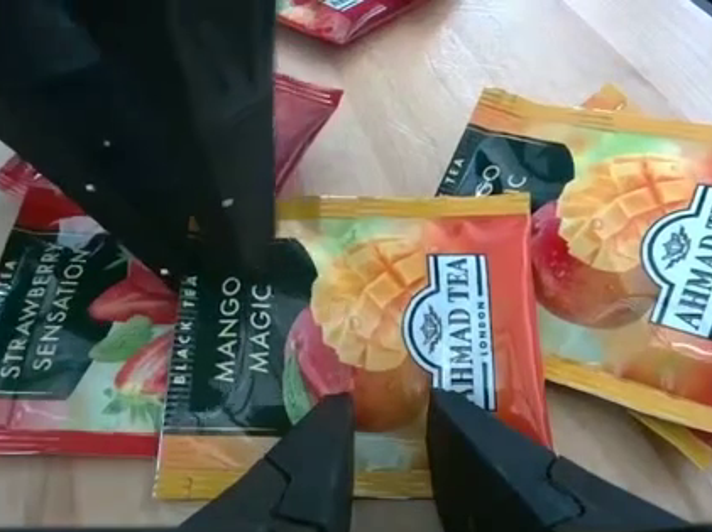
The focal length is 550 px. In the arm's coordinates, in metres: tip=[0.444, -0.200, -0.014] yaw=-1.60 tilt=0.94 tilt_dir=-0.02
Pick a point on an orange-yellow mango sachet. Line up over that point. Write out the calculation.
Orange-yellow mango sachet: at (364, 338)
Going straight down, the gripper lands at: (385, 405)
Offset right in the picture ≈ -0.004 m
Offset up in the picture ≈ 0.008 m
Picture right, in the arm's axes = (cos(yaw), sin(yaw)) = (cos(-1.60), sin(-1.60)) = (-0.029, -1.000)
Picture up, in the arm's axes = (-sin(yaw), cos(yaw)) = (1.000, -0.029)
Move = offset right × picture right + offset up × picture up = -0.004 × (-0.029, -1.000) + 0.008 × (1.000, -0.029) = (0.008, 0.004) m
Goal = tip + move = (0.444, -0.200) + (0.008, 0.004) = (0.452, -0.196) m
Length of the move = √(0.008² + 0.004²) = 0.009 m
Lined up to begin with (within 0.02 m)? 0.009 < 0.02, so yes
